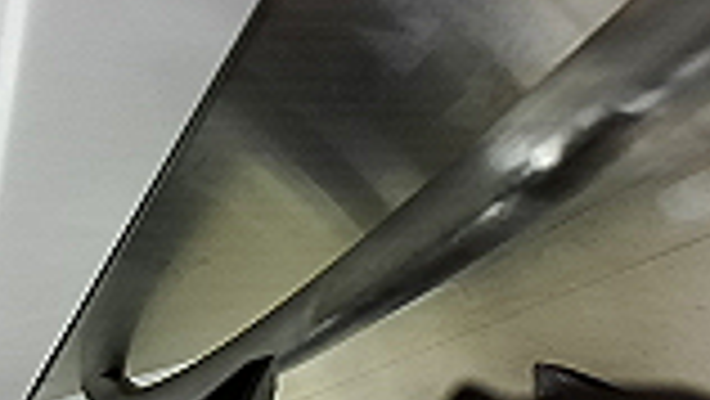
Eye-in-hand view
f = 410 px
1. Tell me the distance between the camera and pixel (631, 132). I need it in m.
0.087m.
2. If you measured straight from pixel (352, 20) to pixel (631, 132) with a ruler, what would you get, in m?
0.072m.
3. Pixel (640, 334) is how far from pixel (312, 231), in m?
0.749m.
4. Where along the depth axis is pixel (253, 173), counting from the camera, in m?
0.154m.
5. Given pixel (222, 96) and pixel (312, 231), return the one farther from the camera.
Pixel (312, 231).
6. Verify: pixel (352, 20) has smaller depth from the camera than pixel (235, 240). (Y/N)
Y.
7. is pixel (640, 334) closer than 0.4m to the camera
(Y/N)
N.
